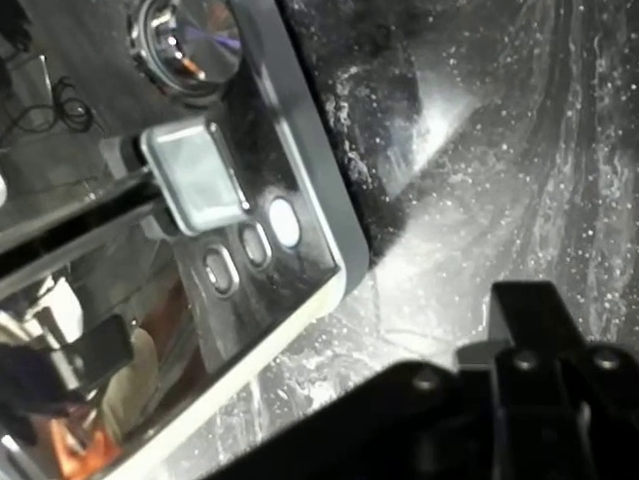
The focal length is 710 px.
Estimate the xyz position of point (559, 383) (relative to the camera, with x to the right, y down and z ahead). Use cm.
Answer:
(4.1, 2.4, 11.7)

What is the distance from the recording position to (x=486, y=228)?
9.97 inches

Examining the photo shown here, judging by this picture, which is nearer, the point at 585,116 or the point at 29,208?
the point at 29,208

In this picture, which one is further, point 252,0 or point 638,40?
point 252,0

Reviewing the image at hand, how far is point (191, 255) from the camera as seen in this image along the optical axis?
21.2 cm

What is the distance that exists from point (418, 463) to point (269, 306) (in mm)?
119

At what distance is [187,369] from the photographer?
0.209 meters

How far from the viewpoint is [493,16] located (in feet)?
0.716

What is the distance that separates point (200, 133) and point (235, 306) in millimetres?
59

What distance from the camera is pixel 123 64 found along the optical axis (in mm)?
205

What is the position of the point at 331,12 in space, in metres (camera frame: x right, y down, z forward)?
(0.004, -0.078, 0.247)

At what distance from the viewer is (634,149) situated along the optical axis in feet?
0.699

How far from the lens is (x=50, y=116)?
0.631 ft

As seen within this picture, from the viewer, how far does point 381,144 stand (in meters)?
0.260

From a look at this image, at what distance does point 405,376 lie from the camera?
0.389 feet

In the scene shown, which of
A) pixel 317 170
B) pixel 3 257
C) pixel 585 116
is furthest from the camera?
pixel 317 170

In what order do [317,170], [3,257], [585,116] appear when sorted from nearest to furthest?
[3,257], [585,116], [317,170]

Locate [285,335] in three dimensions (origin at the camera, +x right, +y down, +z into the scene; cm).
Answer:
(-1.1, 3.2, 24.0)

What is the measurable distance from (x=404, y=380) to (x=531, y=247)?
5.69 inches

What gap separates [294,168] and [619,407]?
0.523 ft

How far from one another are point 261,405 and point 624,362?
0.864 ft

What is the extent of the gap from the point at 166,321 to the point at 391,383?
0.341 feet
